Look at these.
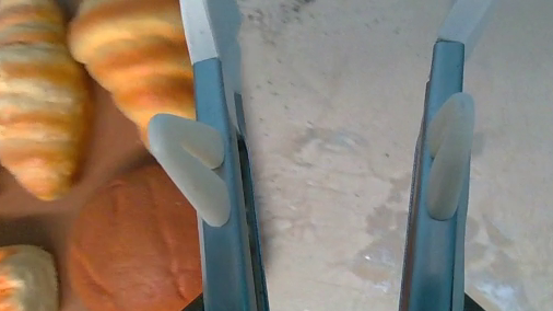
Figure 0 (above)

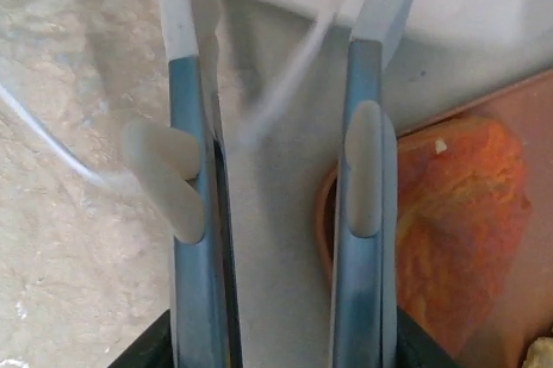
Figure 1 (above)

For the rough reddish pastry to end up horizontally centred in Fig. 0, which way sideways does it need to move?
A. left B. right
B

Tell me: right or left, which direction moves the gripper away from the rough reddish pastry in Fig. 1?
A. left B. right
A

